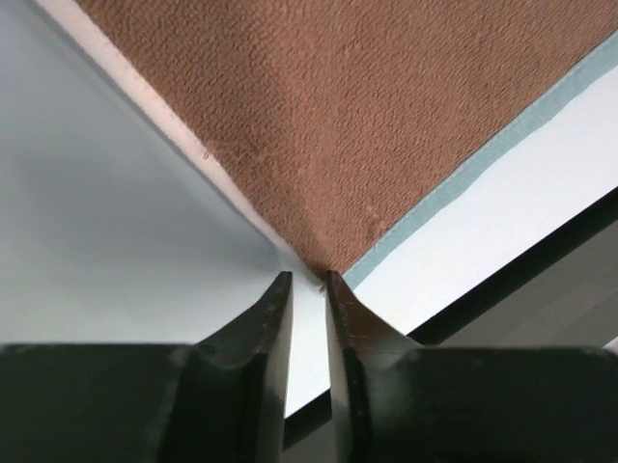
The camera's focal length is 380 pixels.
[request] How far from the camera would you say the point at [68, 334] is? Roughly is fine. Say it as you would aloud.
[reply] thirteen centimetres
[request] In this picture, how far from the camera is the point at [540, 72]? Roughly is fine. Say it as you would aloud.
[reply] fifteen centimetres
[request] Please compute the straight-line distance between the point at [523, 286] and the point at [61, 252]. Roughly is fine. Say it as you would aloud.
[reply] twenty-two centimetres
